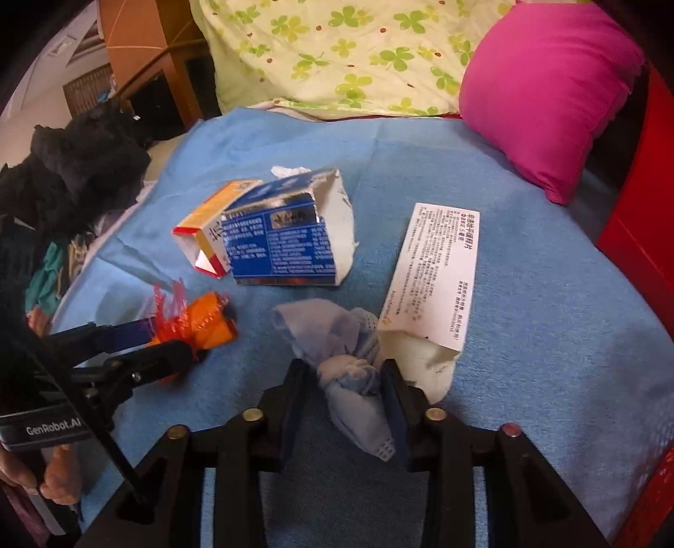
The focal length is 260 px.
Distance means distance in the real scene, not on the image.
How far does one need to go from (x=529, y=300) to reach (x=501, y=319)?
3.0 centimetres

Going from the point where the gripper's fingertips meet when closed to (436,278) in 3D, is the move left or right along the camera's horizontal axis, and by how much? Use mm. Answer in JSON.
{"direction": "right", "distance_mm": 47}

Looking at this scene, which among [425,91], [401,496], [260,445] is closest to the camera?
[260,445]

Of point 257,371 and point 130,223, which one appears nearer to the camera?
point 257,371

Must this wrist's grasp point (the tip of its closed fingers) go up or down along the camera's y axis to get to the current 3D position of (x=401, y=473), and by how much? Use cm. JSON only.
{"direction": "down", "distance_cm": 4.3}

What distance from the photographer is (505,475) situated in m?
0.05

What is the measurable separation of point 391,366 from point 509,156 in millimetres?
308

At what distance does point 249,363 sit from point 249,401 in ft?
0.08

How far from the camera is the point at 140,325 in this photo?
0.472ft

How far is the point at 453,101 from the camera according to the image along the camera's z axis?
0.48m

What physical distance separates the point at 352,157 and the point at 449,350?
276mm

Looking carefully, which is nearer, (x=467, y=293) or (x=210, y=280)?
(x=467, y=293)

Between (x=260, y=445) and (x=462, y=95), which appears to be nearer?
(x=260, y=445)

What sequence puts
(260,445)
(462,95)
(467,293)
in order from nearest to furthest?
(260,445)
(467,293)
(462,95)

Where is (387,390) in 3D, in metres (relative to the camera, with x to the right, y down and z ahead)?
(0.018, 0.037, 0.096)

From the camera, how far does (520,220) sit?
179 mm

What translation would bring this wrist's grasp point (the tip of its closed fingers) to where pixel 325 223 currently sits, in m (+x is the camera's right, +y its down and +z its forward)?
(-0.010, -0.076, 0.005)

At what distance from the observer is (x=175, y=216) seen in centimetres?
31.4

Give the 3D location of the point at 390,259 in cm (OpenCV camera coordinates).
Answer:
(3.3, -2.5, 16.9)

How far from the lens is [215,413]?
0.414 ft

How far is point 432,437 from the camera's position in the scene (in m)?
0.07

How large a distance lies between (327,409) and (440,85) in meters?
0.75

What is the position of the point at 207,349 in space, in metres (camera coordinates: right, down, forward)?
(-0.089, 0.035, 0.154)

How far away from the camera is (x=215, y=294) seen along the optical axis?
0.15m

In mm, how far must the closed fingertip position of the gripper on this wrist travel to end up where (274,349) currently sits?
43

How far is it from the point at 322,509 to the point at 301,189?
16.3 cm

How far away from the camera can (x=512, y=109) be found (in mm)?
199
